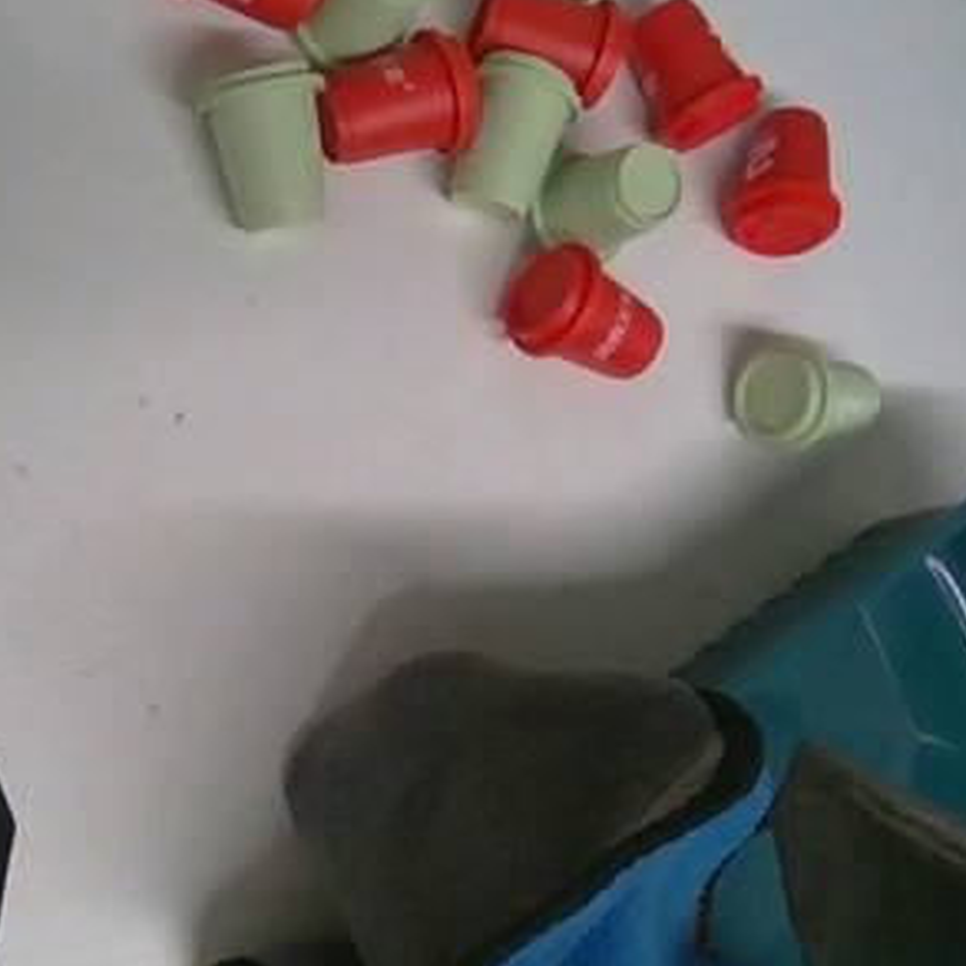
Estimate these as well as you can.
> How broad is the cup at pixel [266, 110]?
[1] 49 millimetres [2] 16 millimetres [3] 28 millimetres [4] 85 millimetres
[3]
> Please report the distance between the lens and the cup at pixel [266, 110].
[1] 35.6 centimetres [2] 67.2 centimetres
[1]
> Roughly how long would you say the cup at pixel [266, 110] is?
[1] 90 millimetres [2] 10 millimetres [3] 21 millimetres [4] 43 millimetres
[4]
